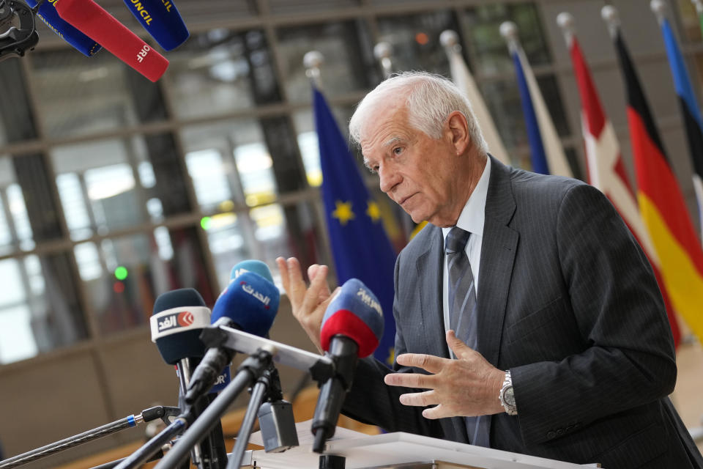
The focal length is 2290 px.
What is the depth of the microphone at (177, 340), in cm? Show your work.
Edges: (174, 289), (174, 365)
Actual span across the view ≈ 9.8 cm
Span in the image = 365 - 289 = 76 px
Depth = focal length × actual span / span in the image = 2290 × 9.8 / 76 = 295.3 cm
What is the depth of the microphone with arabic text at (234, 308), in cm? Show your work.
Edges: (247, 260), (193, 402)
Actual span across the view ≈ 19.4 cm
Span in the image = √((247 - 193)² + (402 - 260)²) = 152 px
Depth = focal length × actual span / span in the image = 2290 × 19.4 / 152 = 292.3 cm
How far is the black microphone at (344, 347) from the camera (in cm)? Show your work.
Edges: (382, 308), (313, 448)
Actual span across the view ≈ 19.6 cm
Span in the image = √((382 - 313)² + (448 - 308)²) = 156 px
Depth = focal length × actual span / span in the image = 2290 × 19.6 / 156 = 287.7 cm
